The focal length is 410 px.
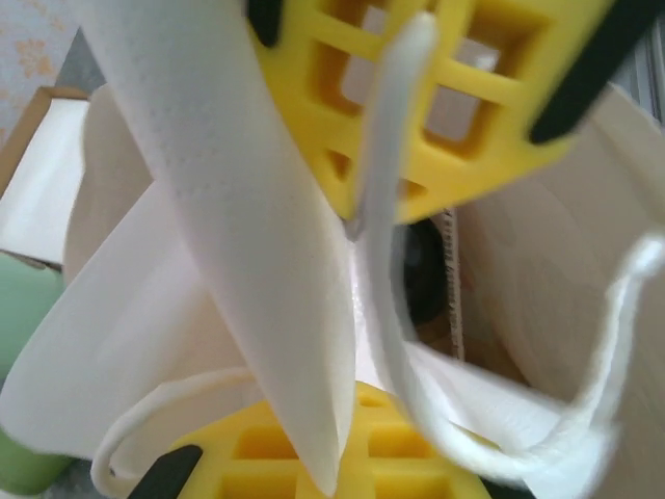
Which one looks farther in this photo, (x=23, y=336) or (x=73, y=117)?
(x=73, y=117)

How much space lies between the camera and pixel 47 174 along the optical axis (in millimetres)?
464

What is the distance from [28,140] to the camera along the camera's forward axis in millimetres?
497

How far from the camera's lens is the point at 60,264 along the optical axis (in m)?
0.419

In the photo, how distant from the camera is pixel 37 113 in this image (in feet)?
1.644

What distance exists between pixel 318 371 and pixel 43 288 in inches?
15.14

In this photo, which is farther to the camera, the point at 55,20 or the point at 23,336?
the point at 55,20

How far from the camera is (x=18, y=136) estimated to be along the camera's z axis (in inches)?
19.54

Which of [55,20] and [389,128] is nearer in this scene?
[389,128]

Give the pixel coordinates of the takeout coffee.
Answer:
(421,272)

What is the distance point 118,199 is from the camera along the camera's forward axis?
0.585 ft

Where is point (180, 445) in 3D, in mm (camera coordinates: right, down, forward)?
(-23, 31, 65)

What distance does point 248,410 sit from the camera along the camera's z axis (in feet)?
0.249

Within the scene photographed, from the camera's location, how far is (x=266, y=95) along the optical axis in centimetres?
5.7

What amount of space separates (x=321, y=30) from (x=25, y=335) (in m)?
0.387

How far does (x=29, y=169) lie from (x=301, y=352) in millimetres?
555

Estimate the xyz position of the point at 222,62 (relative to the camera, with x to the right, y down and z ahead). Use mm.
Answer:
(-13, -23, 50)

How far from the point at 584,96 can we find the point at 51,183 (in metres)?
0.536
